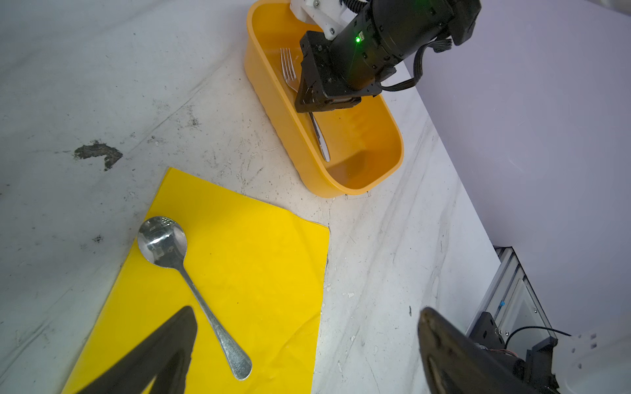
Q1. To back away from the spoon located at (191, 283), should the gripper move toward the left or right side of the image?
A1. Right.

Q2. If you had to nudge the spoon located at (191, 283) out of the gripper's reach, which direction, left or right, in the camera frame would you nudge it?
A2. Left.

